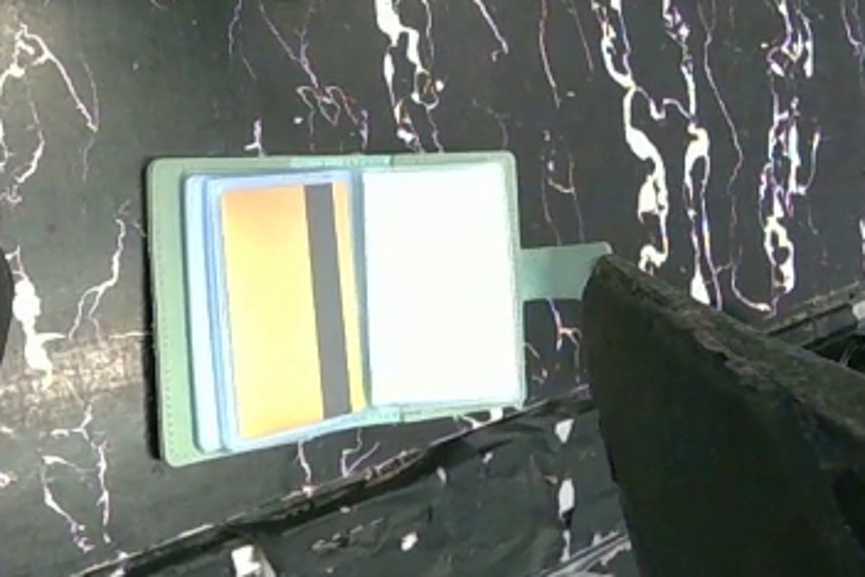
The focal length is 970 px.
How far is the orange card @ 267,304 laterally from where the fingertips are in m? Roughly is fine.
0.01 metres left, more or less.

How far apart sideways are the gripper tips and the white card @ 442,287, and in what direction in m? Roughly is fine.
My estimate is 0.06 metres right.

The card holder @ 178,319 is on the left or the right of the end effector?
The answer is left.

